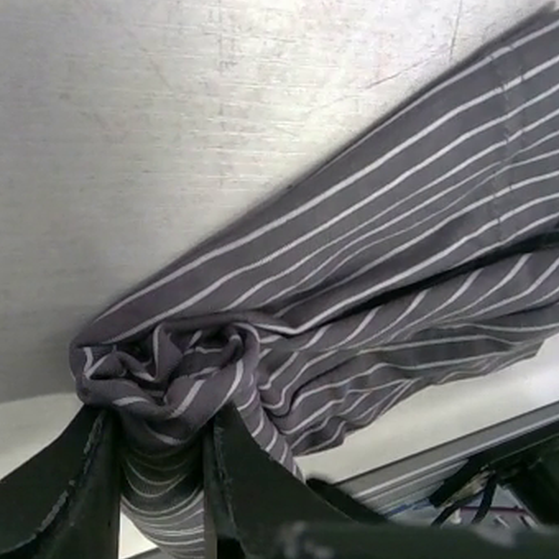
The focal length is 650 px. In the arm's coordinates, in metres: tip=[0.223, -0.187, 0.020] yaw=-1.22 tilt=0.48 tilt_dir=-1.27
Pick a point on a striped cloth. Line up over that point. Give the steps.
Striped cloth: at (487, 221)
Going straight down, the gripper lands at: (148, 361)
Offset right in the picture ≈ 0.088 m
Offset up in the picture ≈ 0.018 m
Picture right, in the arm's axes = (cos(yaw), sin(yaw)) = (cos(-1.22), sin(-1.22)) = (0.344, -0.939)
Picture up, in the arm's axes = (-sin(yaw), cos(yaw)) = (0.939, 0.344)
Move = offset right · picture right + offset up · picture up = 0.088 · (0.344, -0.939) + 0.018 · (0.939, 0.344) = (0.047, -0.076) m
Target = tip + move = (0.223, -0.187) + (0.047, -0.076) = (0.270, -0.263) m
Length of the move = √(0.047² + (-0.076)²) = 0.089 m
Lined up before the move (within 0.02 m)? 0.089 ≥ 0.02, so no
